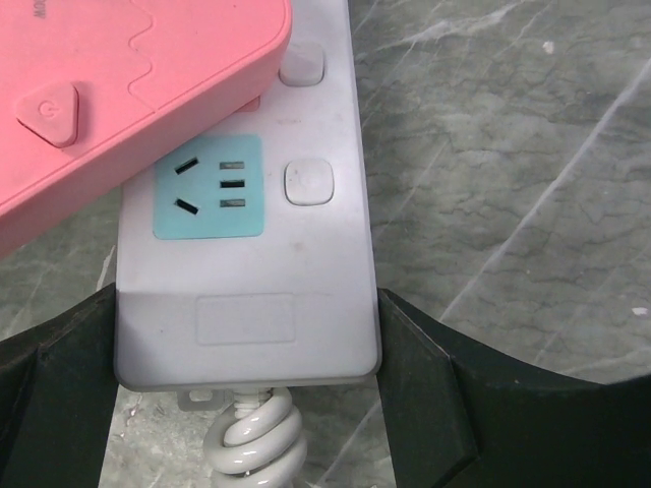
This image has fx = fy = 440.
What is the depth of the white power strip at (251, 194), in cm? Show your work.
Physical span: about 7.2 cm
Opposite edges: (122, 201), (365, 189)
Span in the image = sqrt((365 - 122)^2 + (201 - 189)^2) = 243 px
Distance from the camera = focal length * physical span / span in the image = 440 * 7.2 / 243 = 13.0 cm
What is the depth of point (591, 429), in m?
0.050
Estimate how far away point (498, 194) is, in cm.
17.3
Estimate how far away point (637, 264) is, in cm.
15.8
